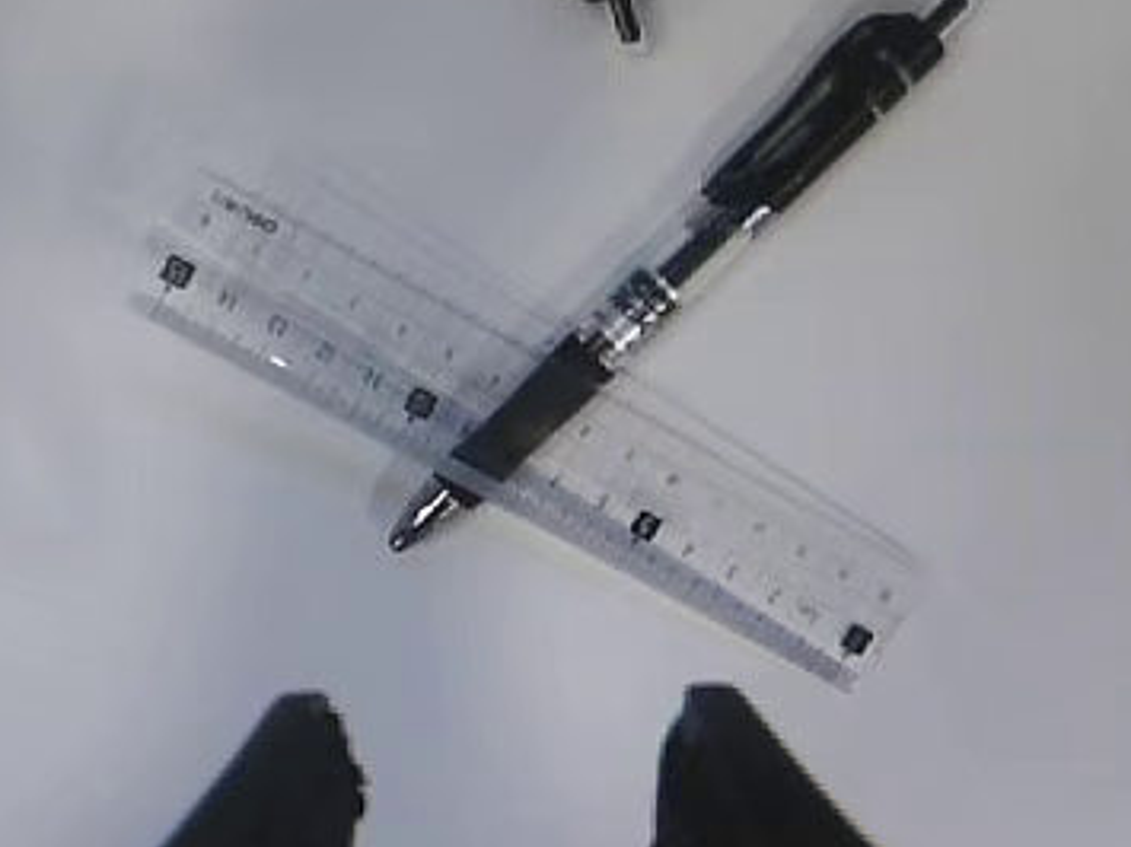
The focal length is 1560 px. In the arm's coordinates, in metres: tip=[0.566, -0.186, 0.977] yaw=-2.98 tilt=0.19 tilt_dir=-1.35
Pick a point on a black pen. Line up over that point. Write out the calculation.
Black pen: pixel (868, 71)
Where the gripper would land: (487, 312)
Gap right in the picture: about 0.069 m
Gap up in the picture: about 0.044 m
Picture right, in the arm's axes = (cos(yaw), sin(yaw)) = (cos(-2.98), sin(-2.98)) = (-0.987, -0.161)
Picture up, in the arm's axes = (-sin(yaw), cos(yaw)) = (0.161, -0.987)
Move = gap right * picture right + gap up * picture up = 0.069 * (-0.987, -0.161) + 0.044 * (0.161, -0.987) = (-0.061, -0.055) m
Target = tip + move = (0.566, -0.186) + (-0.061, -0.055) = (0.505, -0.241) m
Length of the move = sqrt((-0.061)^2 + (-0.055)^2) = 0.082 m
Already lined up (within 0.02 m)? 0.082 >= 0.02, so no
